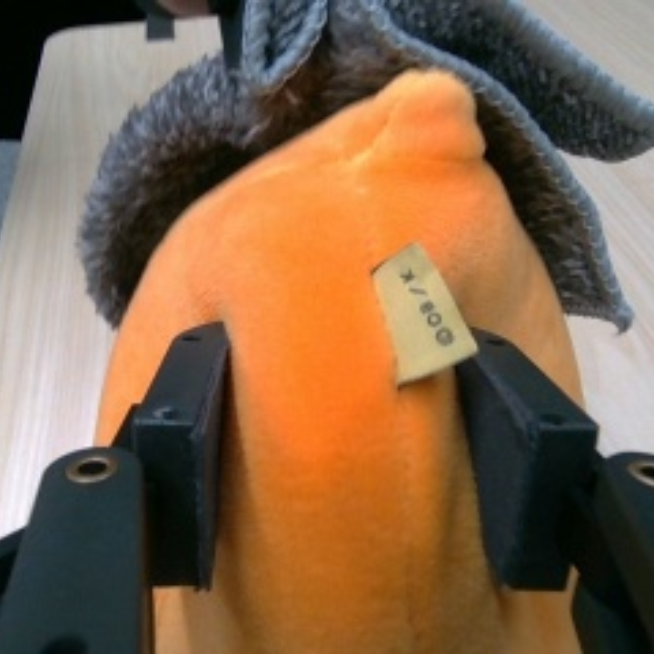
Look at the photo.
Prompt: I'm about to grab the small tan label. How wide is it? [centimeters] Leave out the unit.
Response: 1

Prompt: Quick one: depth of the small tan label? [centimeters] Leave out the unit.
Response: 9

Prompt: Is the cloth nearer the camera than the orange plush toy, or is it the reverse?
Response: orange plush toy

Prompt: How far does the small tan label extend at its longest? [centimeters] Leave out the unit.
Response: 2

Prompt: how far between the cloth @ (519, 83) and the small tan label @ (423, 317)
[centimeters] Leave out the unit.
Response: 8

